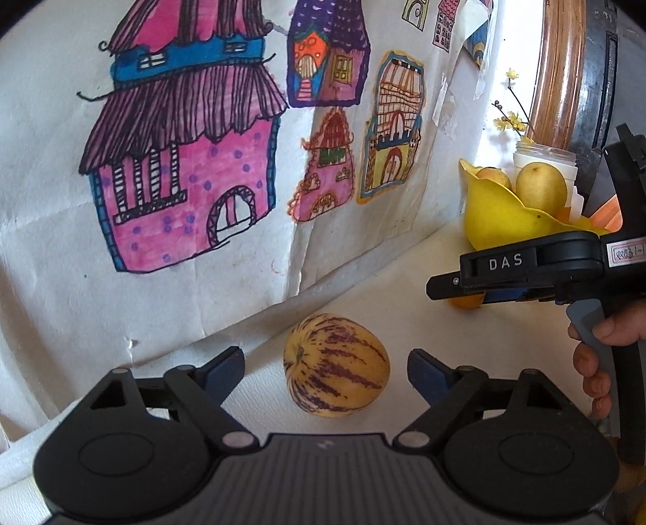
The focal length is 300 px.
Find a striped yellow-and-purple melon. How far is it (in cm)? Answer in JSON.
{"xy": [336, 364], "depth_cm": 12.4}
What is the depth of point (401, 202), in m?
0.25
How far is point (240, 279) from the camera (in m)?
0.13
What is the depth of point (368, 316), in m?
0.22
